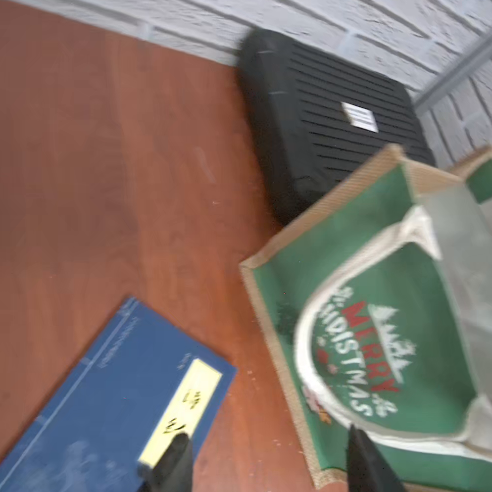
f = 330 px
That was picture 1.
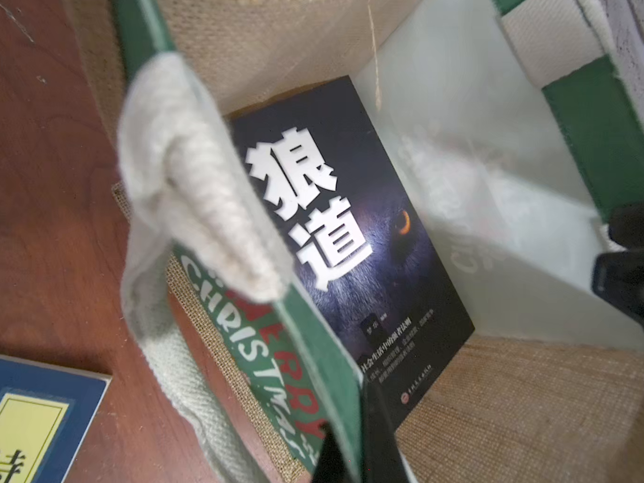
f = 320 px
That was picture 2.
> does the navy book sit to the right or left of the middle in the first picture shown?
left
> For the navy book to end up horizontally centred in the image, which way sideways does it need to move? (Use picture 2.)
right
